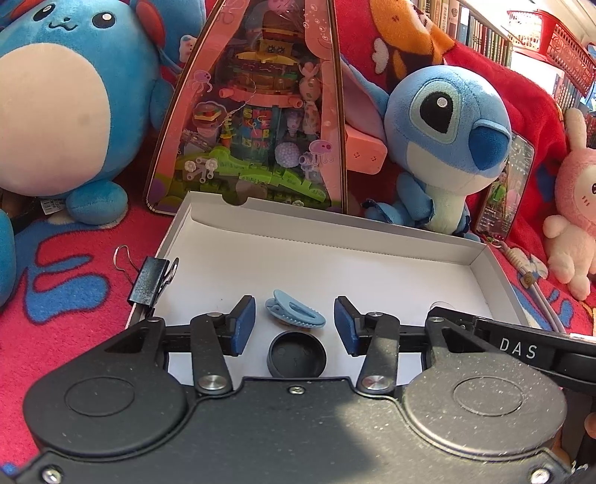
Who is nearer to the camera, pixel (82, 317) or pixel (389, 250)?
Pixel (82, 317)
Tell me how far it is between pixel (389, 250) and pixel (120, 265). In inches, please. Round it.
9 inches
What depth does the camera see pixel (516, 190) at (inches)? Round it.
12 inches
Pixel (133, 305) and pixel (167, 96): which is further from the camera?
Pixel (167, 96)
Depth estimate for pixel (468, 145), please. In inches, please. Round it.
7 inches
